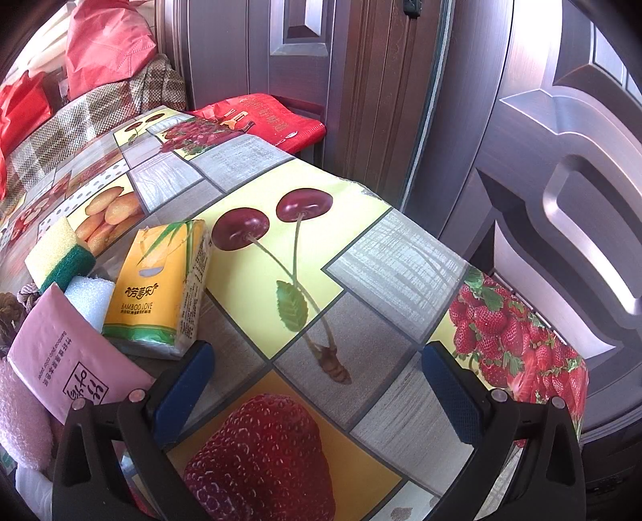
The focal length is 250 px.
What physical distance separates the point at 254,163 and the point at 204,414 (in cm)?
18.5

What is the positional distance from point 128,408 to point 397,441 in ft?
0.336

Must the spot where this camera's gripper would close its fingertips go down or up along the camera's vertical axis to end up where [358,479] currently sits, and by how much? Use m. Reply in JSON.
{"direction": "down", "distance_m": 0.048}

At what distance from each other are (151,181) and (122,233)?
0.216 feet

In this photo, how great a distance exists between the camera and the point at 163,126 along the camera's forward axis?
0.270 meters

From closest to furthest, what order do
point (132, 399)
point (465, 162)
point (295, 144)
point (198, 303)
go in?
point (132, 399)
point (198, 303)
point (465, 162)
point (295, 144)

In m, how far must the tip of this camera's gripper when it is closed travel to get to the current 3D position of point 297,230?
0.065

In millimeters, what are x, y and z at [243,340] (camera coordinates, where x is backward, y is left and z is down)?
(-108, 34, 32)

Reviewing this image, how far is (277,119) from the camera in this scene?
0.476 metres

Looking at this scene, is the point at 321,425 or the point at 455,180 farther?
the point at 455,180

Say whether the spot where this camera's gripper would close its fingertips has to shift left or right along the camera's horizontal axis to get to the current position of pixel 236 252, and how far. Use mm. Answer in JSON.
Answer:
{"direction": "left", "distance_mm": 48}

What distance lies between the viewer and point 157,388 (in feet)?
0.215

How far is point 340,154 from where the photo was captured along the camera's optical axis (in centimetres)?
31.1

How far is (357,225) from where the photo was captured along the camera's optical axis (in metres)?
0.149

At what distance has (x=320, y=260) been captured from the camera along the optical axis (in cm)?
13.4

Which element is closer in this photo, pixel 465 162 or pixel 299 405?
pixel 299 405

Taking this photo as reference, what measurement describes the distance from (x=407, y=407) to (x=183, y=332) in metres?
0.103

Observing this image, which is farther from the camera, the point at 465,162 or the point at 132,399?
the point at 465,162

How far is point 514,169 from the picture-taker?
232 millimetres

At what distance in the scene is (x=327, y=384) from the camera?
9.8cm

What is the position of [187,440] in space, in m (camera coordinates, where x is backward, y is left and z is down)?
(-0.079, 0.058, 0.075)

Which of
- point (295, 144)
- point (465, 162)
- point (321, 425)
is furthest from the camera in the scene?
point (295, 144)

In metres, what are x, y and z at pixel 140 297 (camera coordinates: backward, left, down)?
(-0.091, 0.081, 0.012)

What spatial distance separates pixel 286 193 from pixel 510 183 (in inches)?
12.07

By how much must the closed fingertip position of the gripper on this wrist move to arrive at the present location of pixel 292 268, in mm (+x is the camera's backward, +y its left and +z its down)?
(-2, 15, -38)

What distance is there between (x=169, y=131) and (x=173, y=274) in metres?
0.274

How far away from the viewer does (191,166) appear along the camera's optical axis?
0.191 meters
